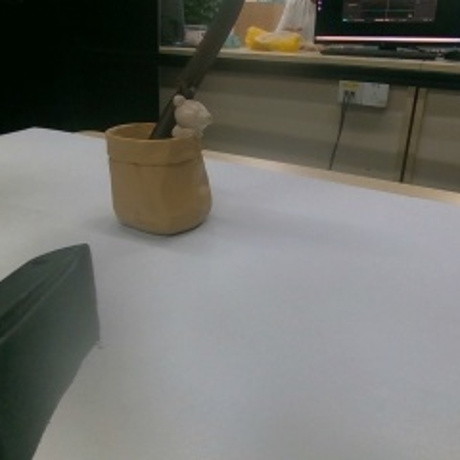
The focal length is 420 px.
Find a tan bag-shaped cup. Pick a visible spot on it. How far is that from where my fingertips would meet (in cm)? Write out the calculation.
Where the fingertips would meet: at (292, 261), depth: about 11.2 cm
Tan bag-shaped cup: at (160, 184), depth: about 32.2 cm
Forward = object depth - fingertip depth = 32.2 - 11.2 = 21.0 cm
Right of the fingertips: about -8.6 cm
Down from the fingertips: about -4.4 cm
Distance = sqrt(forward^2 + right^2 + down^2) = sqrt(21.0^2 + (-8.6)^2 + (-4.4)^2) = 23.1 cm
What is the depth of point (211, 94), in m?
1.723
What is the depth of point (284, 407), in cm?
19.0
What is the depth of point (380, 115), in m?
1.446
